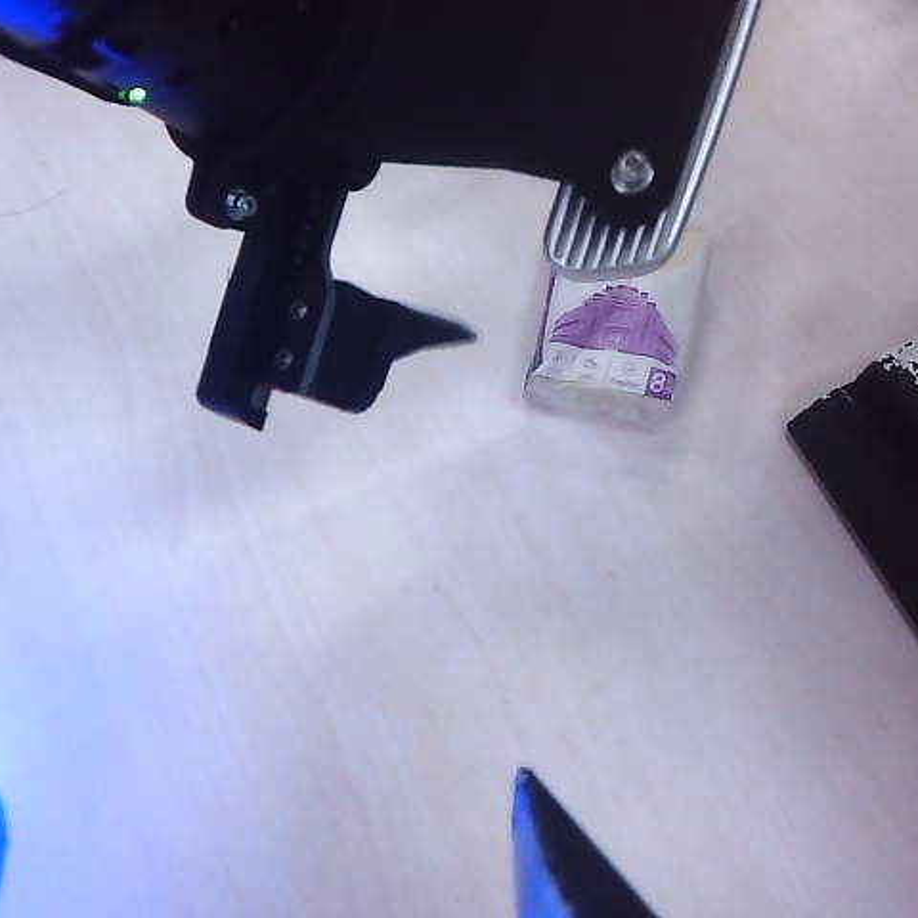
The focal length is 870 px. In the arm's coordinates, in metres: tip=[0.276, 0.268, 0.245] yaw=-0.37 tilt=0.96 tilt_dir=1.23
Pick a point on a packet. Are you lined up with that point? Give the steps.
Packet: at (607, 345)
Spot straight below the gripper: (346, 823)
Error right in the picture ≈ 0.091 m
Error up in the picture ≈ 0.160 m
Picture right, in the arm's axes = (cos(yaw), sin(yaw)) = (cos(-0.37), sin(-0.37)) = (0.932, -0.362)
Picture up, in the arm's axes = (-sin(yaw), cos(yaw)) = (0.362, 0.932)
Move = error right · picture right + error up · picture up = 0.091 · (0.932, -0.362) + 0.160 · (0.362, 0.932) = (0.143, 0.116) m
Target = tip + move = (0.276, 0.268) + (0.143, 0.116) = (0.419, 0.384) m
Distance to move = √(0.143² + 0.116²) = 0.184 m
Lined up (within 0.02 m)? 0.184 ≥ 0.02, so no
